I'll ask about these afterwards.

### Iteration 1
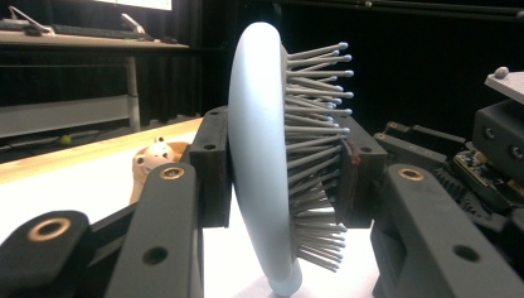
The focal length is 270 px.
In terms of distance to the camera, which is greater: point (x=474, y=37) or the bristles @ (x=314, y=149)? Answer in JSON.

{"value": "point (x=474, y=37)"}

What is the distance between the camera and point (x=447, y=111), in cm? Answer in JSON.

{"value_cm": 101.8}

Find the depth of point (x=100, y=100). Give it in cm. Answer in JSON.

{"value_cm": 162.4}


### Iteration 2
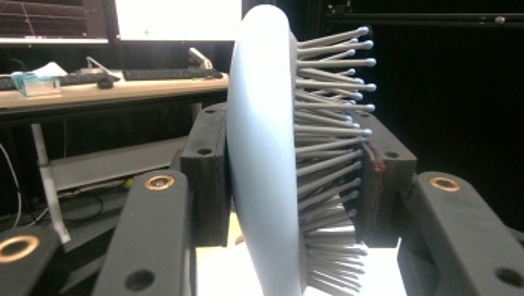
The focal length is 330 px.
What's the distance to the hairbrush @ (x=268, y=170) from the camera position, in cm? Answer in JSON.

{"value_cm": 7.9}


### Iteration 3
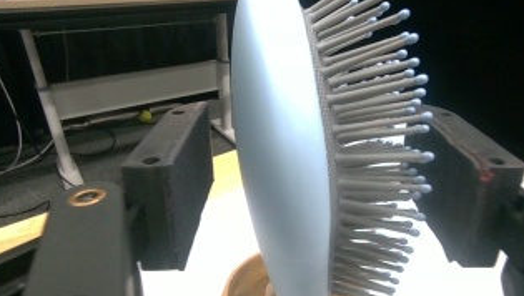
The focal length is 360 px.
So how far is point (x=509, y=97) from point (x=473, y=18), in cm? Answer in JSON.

{"value_cm": 27.3}

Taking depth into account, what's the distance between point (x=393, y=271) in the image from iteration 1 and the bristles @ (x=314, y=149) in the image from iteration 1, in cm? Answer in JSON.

{"value_cm": 4.4}

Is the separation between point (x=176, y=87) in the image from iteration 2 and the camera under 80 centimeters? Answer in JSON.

{"value": false}

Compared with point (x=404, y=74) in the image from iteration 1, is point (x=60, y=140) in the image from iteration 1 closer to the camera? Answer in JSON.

{"value": false}

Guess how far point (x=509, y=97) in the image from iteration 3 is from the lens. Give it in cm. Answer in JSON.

{"value_cm": 104.2}

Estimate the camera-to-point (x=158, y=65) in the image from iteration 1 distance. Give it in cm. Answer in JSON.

{"value_cm": 211.7}

